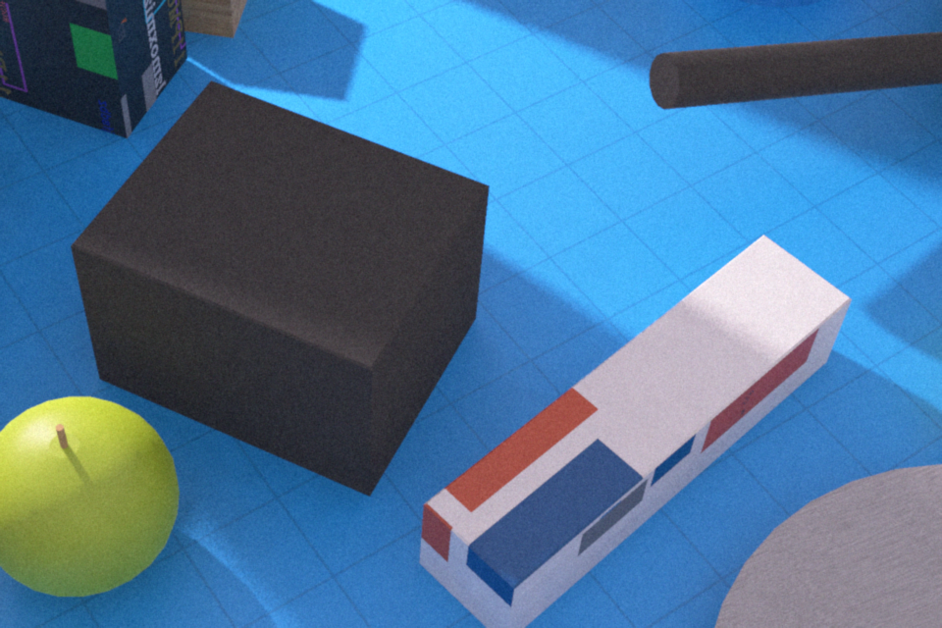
[request] I need the actual distance from the box at column 284, row 283 to point column 904, row 389, not the on-screen one. Use mm. Number only.
[reply] 247
[request] Which one's nearer, point column 904, row 389 or the box at column 284, row 283?
[reply] box at column 284, row 283
[request] What is the depth value of point column 639, row 530 in mm? Number only.
[reply] 547
[request] As seen in the photo, which lies farther from the camera: point column 882, row 475 or point column 611, row 254?
[reply] point column 611, row 254
[request] How much distance separates the camera from point column 617, row 378 in mm? Number only.
[reply] 538
[request] So how far away from us is point column 847, row 548 in this picture in mm? Number only.
[reply] 531
[request] Let me know the depth of point column 580, row 539. Use mm. Number only.
[reply] 504
[request] Taking depth into account, what's the distance between point column 639, row 530 and point column 617, row 378 in mm? Number only.
[reply] 56
